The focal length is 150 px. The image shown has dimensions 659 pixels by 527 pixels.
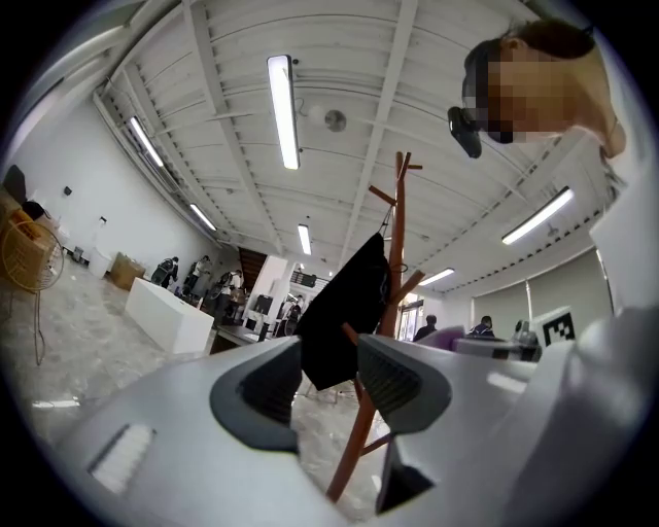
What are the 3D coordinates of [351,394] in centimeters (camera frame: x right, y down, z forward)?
(30.0, 218.2, 206.2)

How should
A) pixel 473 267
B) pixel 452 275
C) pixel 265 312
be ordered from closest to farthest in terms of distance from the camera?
1. pixel 473 267
2. pixel 452 275
3. pixel 265 312

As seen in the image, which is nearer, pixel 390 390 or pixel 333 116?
pixel 390 390

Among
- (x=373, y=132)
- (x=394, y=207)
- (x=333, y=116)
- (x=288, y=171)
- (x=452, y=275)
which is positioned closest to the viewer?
(x=394, y=207)

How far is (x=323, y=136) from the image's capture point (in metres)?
1.48

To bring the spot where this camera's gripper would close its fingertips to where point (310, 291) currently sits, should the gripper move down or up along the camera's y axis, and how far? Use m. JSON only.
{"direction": "down", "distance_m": 0.844}

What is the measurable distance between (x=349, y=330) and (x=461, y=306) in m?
5.24

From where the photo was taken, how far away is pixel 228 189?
107.31 inches

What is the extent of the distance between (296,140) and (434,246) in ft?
9.40

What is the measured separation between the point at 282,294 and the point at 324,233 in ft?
7.29

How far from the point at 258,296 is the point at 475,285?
6307 mm

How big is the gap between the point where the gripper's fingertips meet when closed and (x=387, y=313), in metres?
0.21

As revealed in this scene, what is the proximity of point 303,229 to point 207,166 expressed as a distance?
2.27 m

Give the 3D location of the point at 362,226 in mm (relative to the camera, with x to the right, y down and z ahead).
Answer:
(549, -637, 2797)

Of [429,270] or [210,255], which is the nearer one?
[429,270]

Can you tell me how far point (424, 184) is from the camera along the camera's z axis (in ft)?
5.50

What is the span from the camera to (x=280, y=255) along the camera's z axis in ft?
14.91

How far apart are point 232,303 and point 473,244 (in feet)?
19.61

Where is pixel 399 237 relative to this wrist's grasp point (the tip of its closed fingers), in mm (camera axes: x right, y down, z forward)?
(153, -113, 251)

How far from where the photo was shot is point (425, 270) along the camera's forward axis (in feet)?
11.55

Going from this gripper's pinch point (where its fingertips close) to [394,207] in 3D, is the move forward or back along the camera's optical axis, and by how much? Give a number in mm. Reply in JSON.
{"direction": "forward", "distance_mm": 296}

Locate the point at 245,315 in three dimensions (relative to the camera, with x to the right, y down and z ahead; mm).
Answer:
(-2471, 1532, 3911)

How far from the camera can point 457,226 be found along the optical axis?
2.08 meters

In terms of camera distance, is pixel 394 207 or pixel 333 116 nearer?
pixel 394 207

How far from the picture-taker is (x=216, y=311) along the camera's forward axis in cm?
325.7

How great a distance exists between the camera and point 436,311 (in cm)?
453.1

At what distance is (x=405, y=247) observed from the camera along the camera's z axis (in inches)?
118.19
